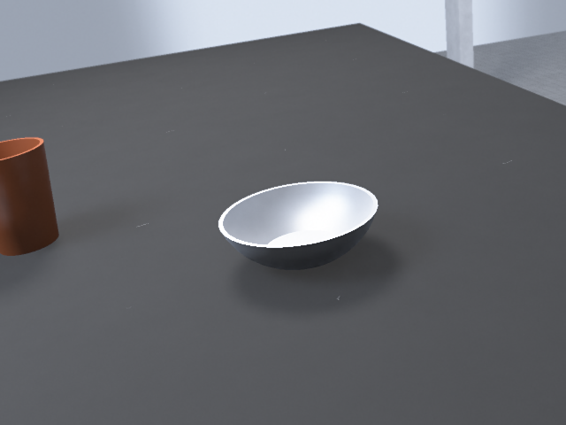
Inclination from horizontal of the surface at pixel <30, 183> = 83°
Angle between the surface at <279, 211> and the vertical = 38°
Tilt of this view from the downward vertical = 67°
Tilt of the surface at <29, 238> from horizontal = 83°
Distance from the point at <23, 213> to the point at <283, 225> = 22.0 centimetres
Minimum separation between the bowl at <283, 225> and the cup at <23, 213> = 17.4 centimetres
